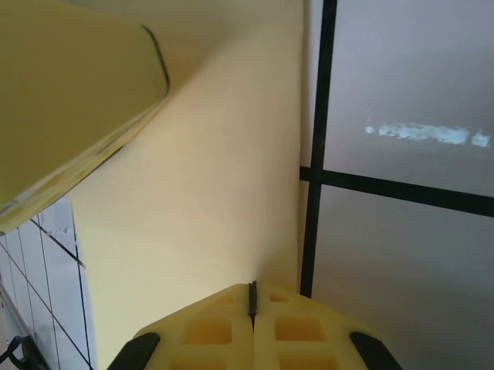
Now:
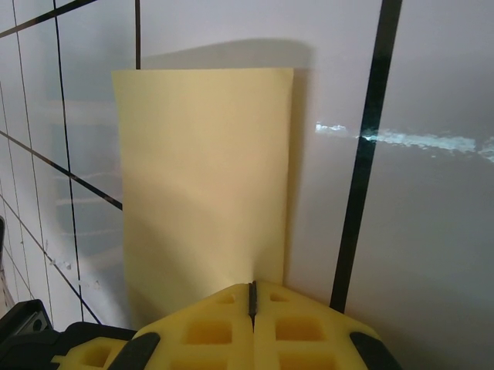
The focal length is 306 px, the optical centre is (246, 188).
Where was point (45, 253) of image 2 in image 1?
[41, 229]
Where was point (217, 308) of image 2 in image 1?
on the gripper
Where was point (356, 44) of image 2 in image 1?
out of view
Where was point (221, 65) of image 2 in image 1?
out of view
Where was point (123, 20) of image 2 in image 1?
out of view
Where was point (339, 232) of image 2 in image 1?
[315, 66]
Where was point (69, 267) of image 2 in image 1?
[65, 232]
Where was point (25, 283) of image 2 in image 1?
[22, 272]
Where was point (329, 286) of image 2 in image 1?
[310, 125]
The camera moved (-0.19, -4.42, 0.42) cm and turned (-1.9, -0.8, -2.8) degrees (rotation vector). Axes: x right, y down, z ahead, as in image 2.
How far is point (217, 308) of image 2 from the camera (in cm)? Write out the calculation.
In image 1: it moves with the camera, so can't triangulate
Depth by eye ≈ 7.4 cm
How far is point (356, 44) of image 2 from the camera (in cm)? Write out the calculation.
In image 1: out of view, so can't triangulate
Depth by eye ≈ 6.4 cm
